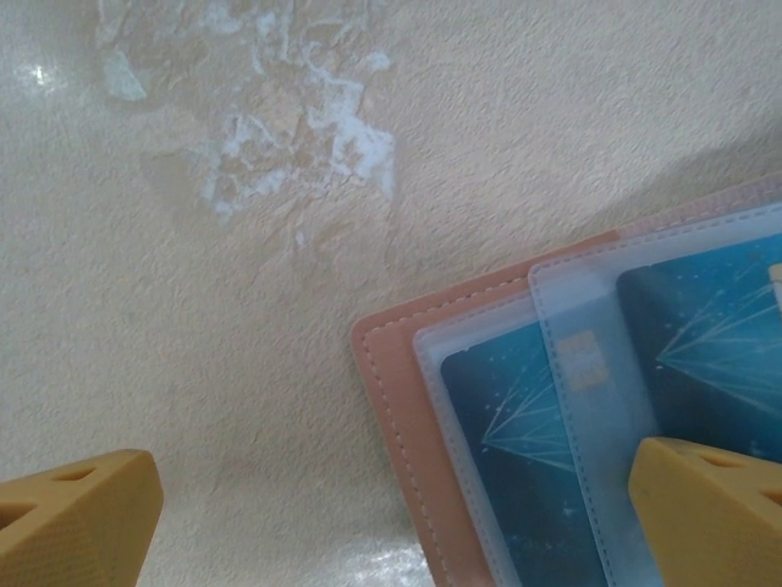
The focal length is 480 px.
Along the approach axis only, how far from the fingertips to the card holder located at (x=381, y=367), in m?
0.013
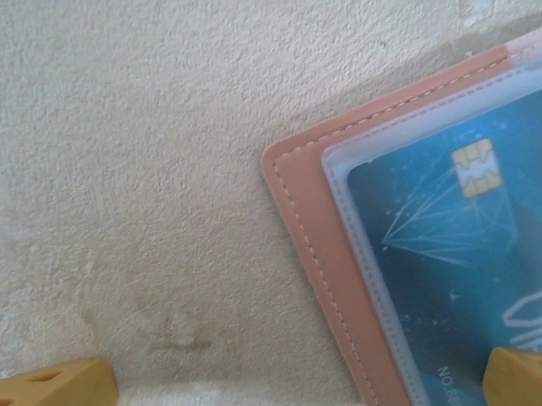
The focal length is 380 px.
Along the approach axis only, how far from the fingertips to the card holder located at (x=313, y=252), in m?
0.010
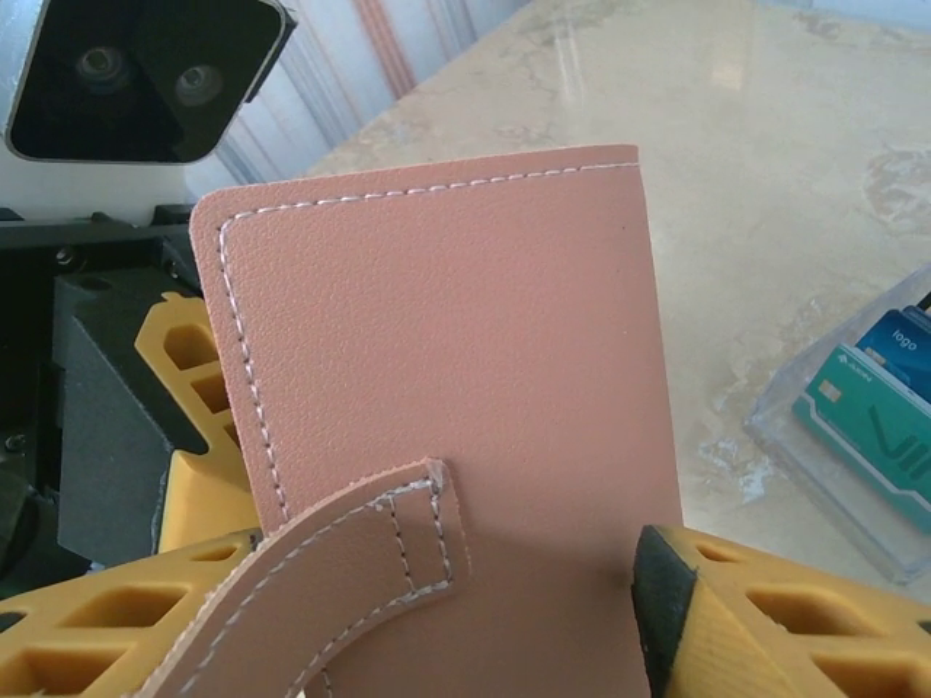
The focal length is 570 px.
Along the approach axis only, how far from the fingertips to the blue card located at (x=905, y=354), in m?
0.184
